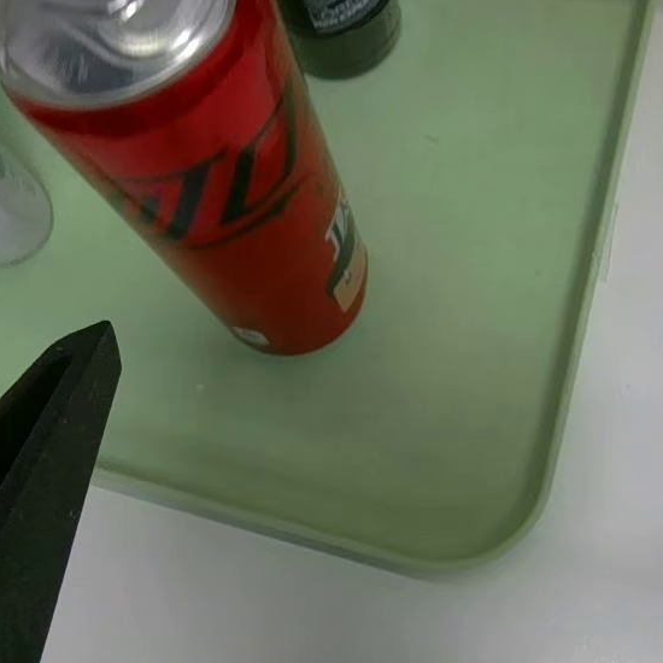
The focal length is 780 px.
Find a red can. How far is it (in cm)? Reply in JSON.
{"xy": [130, 27], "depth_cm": 14.5}
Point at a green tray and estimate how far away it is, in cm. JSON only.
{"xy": [367, 449], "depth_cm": 26.5}
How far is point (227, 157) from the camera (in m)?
0.17
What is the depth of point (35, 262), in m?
0.31
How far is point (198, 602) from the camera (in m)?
0.26
